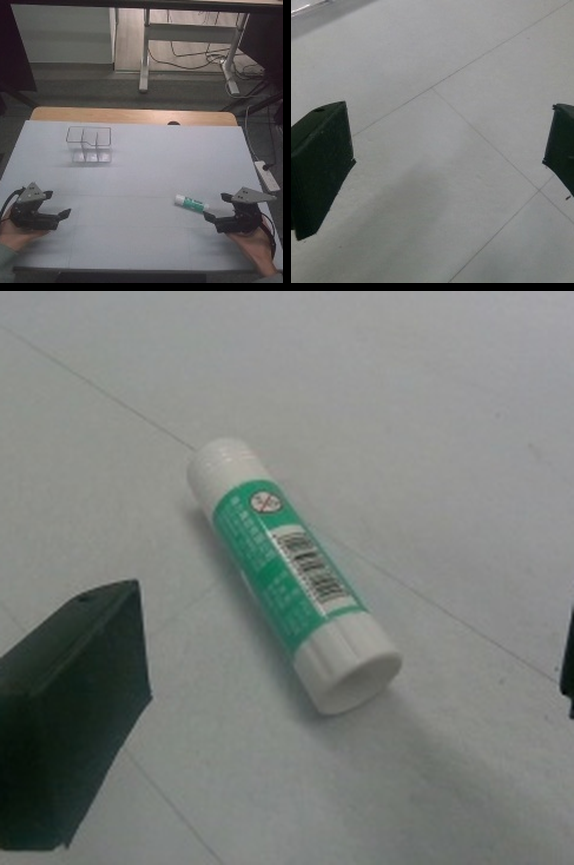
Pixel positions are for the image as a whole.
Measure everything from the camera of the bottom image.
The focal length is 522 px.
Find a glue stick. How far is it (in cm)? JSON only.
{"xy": [292, 572], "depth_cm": 14.1}
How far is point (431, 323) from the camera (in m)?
0.27
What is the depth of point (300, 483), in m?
0.20
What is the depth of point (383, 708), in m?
0.14
